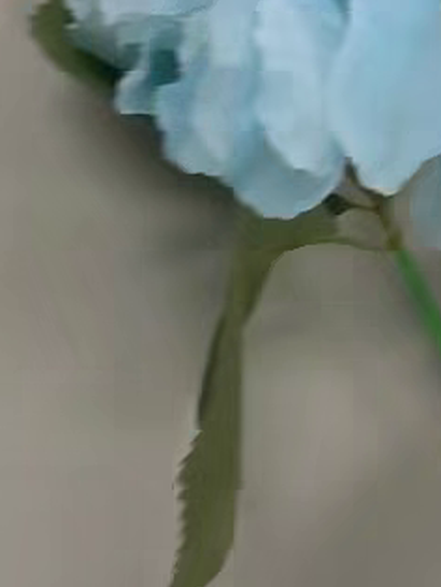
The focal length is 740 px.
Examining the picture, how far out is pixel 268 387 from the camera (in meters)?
0.231

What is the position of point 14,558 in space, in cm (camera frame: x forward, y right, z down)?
(20.0, -5.9, 7.5)

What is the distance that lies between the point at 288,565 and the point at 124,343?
89 mm

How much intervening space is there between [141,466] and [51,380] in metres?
0.037

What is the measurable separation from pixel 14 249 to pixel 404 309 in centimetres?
12.9

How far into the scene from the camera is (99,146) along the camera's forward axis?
22.1 cm

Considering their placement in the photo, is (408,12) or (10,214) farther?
(10,214)

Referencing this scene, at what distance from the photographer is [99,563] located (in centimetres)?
20.7

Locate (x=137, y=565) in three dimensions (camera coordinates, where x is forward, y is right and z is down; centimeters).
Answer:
(21.1, -2.5, 8.1)

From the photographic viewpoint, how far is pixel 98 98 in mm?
223

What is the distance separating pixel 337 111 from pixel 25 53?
11.0cm

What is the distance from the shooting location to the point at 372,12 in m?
0.147

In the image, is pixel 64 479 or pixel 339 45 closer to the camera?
pixel 339 45

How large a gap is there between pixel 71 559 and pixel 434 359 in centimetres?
13.7

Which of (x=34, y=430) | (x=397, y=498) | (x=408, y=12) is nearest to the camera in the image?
(x=408, y=12)

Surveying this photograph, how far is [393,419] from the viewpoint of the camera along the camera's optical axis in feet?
0.806

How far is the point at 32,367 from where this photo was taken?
208mm

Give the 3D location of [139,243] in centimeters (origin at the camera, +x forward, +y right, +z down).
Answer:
(22.2, -2.4, -1.4)

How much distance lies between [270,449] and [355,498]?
0.035 m

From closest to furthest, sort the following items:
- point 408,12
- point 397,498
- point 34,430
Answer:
1. point 408,12
2. point 34,430
3. point 397,498

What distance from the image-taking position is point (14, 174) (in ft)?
0.696

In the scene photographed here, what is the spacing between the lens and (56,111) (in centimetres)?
21.8

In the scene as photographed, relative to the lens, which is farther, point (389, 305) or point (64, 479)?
point (389, 305)
